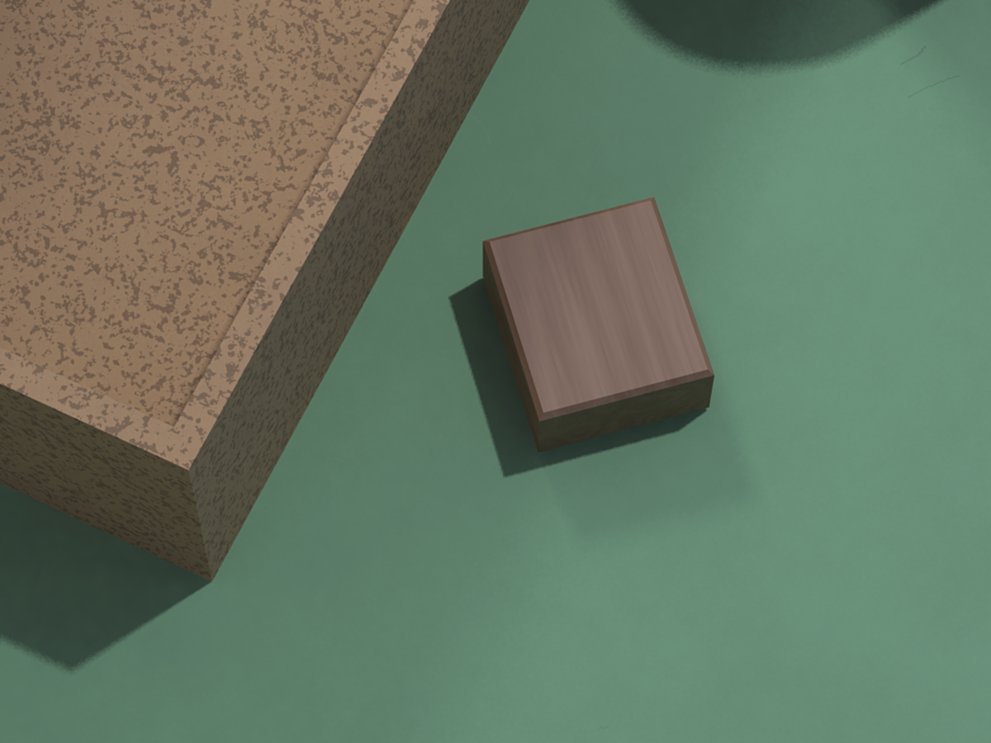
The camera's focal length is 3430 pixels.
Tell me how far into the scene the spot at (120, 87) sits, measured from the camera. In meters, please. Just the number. 0.889
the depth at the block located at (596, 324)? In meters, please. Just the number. 0.841
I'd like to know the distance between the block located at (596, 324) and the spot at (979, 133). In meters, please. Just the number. 0.122
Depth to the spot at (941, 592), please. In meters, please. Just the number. 0.839
